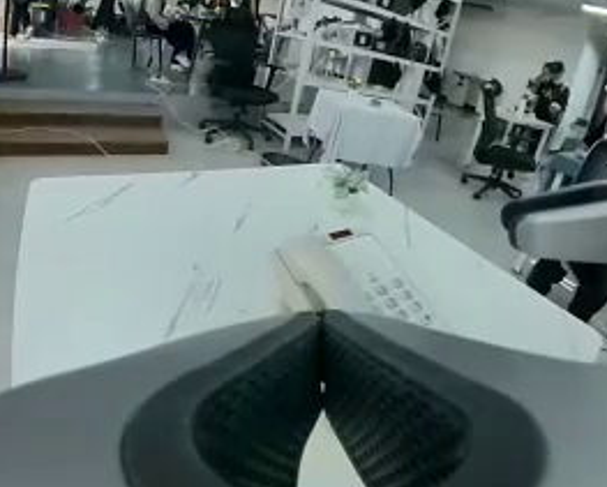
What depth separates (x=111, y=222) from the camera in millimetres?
496

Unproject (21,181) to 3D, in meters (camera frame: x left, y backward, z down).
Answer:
(1.658, -1.736, -0.277)

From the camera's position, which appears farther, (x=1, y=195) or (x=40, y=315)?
(x=1, y=195)

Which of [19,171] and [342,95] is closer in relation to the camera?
[19,171]

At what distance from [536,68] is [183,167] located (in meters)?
5.295

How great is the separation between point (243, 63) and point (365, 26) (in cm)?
127.1

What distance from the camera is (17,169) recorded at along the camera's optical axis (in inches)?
71.27

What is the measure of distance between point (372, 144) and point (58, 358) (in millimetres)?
2261

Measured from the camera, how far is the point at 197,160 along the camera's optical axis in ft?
8.212

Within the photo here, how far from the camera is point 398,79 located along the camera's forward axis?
3878 mm

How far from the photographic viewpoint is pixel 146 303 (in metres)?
0.396

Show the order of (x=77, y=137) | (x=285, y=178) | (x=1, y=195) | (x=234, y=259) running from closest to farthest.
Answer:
(x=234, y=259) → (x=285, y=178) → (x=1, y=195) → (x=77, y=137)

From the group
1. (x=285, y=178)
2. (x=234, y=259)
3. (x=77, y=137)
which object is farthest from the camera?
(x=77, y=137)

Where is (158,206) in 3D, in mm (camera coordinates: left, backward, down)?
(242, -560, -55)

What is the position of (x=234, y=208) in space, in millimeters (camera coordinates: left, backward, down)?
(122, -609, -59)

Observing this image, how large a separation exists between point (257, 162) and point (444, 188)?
1741 millimetres

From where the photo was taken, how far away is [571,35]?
385.9cm

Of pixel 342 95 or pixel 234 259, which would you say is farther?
pixel 342 95

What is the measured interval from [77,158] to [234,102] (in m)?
1.297

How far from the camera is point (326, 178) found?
79.4 cm

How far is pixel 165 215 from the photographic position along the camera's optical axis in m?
0.542

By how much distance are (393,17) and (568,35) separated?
3.577 metres

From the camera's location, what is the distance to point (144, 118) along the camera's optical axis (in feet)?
8.261
